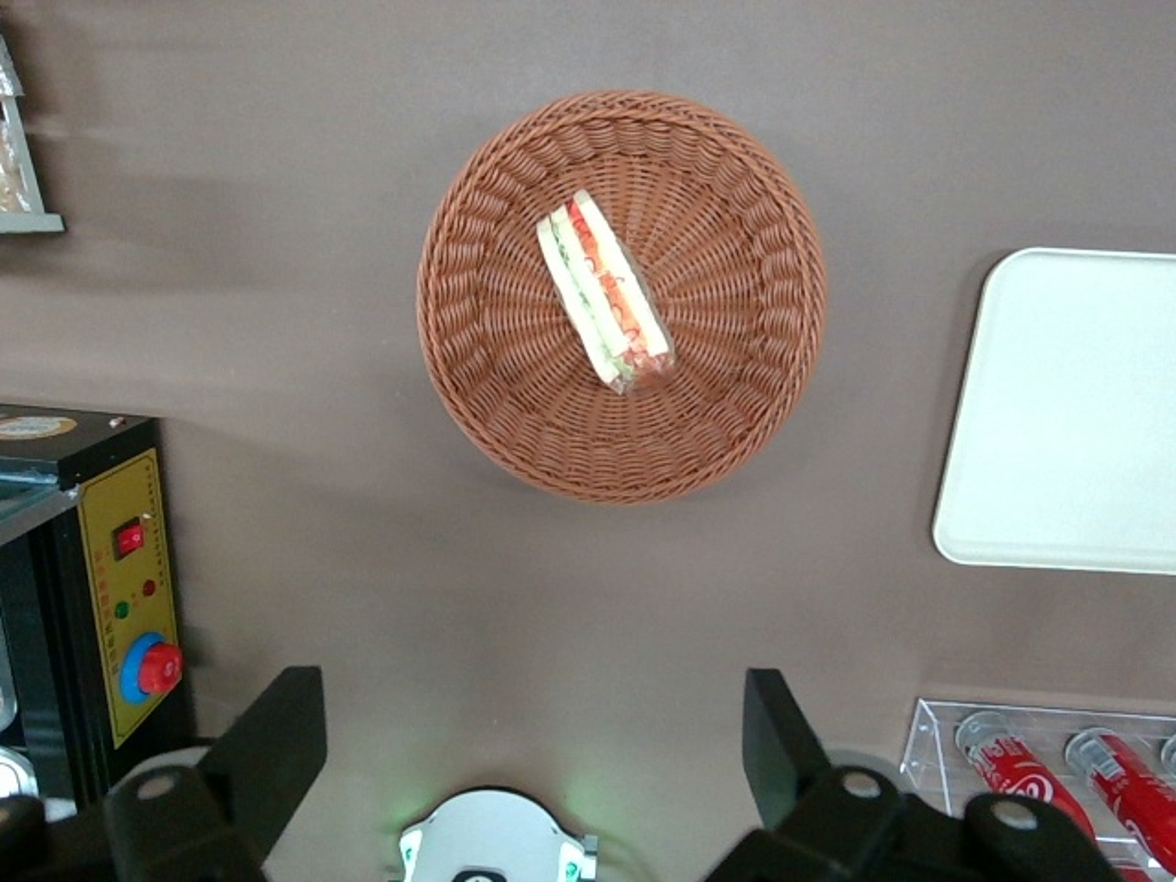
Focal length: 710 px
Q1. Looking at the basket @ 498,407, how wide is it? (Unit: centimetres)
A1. 29.0 cm

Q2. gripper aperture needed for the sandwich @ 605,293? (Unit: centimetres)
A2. 5.4 cm

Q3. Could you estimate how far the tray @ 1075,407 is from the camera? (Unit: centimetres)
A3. 57.8 cm

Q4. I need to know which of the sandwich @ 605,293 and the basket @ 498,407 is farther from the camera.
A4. the basket

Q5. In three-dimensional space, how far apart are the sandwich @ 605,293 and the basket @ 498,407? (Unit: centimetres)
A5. 14.4 cm

